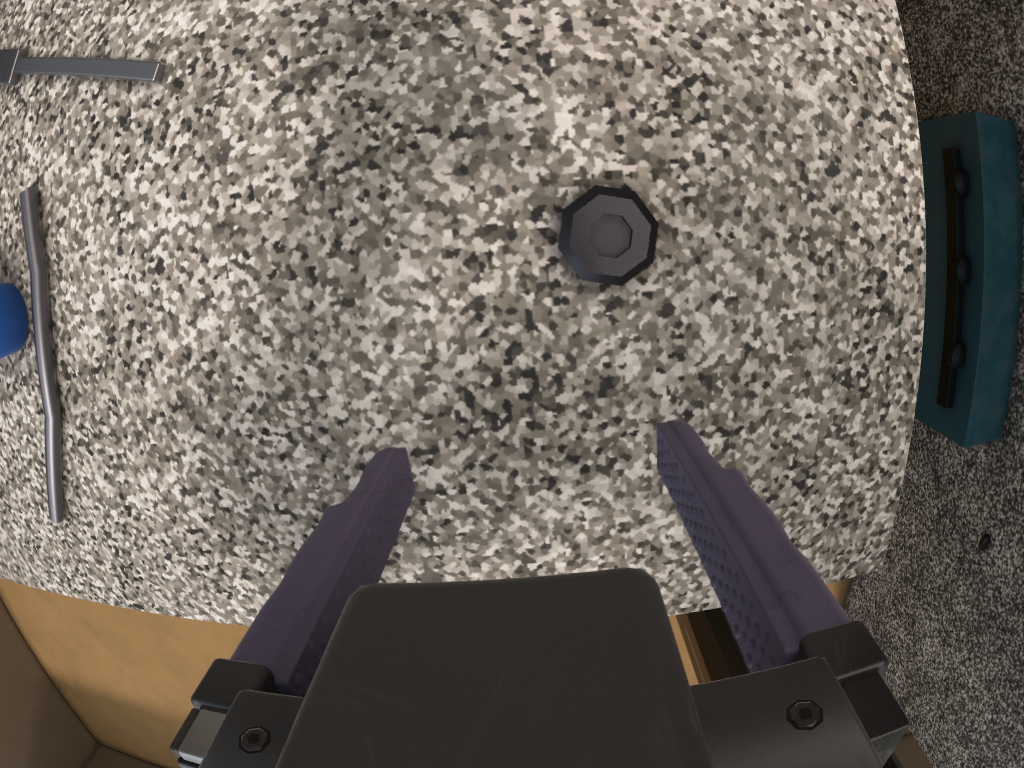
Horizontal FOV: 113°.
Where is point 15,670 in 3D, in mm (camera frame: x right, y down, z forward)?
(-2431, 1403, 1411)

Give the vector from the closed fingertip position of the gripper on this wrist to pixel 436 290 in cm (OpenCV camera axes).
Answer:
(-4.4, -7.1, 8.6)

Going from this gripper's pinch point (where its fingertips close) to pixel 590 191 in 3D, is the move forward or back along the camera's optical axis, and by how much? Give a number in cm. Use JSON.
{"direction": "forward", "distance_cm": 6.2}

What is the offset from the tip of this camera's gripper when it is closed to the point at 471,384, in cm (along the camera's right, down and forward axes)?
(-2.8, -2.4, 9.9)

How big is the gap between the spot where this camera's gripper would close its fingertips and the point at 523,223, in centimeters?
12.7

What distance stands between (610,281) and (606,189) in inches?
1.73

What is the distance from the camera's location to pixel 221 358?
26.6 centimetres

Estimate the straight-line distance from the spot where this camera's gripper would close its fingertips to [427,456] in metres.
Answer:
0.124

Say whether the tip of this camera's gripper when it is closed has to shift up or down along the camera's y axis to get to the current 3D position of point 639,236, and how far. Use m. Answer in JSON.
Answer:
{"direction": "up", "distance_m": 0.093}

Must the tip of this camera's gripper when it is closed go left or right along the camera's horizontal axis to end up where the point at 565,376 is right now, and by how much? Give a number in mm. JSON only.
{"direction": "right", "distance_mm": 20}

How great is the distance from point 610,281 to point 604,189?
44mm

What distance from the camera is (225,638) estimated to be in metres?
1.374

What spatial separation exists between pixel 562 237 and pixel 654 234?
0.144 feet

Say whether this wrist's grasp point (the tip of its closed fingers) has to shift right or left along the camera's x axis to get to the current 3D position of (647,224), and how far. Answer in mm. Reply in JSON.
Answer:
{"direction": "right", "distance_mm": 56}

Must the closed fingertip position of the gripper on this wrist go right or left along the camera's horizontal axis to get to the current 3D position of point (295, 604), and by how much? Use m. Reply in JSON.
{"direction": "left", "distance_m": 0.050}

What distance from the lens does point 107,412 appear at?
279 mm

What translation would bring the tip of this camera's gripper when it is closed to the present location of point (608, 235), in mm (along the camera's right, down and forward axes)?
(39, -94, 68)

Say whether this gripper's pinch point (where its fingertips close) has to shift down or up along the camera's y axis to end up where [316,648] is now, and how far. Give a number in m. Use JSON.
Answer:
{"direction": "down", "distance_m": 0.025}

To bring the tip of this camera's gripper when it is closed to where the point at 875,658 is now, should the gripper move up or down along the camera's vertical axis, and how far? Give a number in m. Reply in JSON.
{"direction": "down", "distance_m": 0.017}

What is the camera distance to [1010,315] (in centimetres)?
60.1
